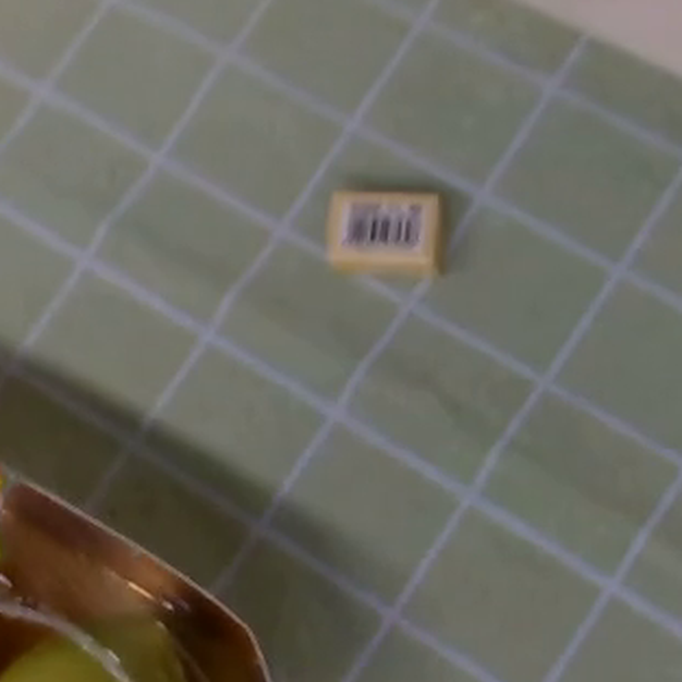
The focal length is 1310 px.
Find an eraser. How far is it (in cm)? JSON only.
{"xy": [382, 232], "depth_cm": 39.0}
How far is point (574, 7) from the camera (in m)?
0.38
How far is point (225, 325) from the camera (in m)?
0.39
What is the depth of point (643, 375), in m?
0.37
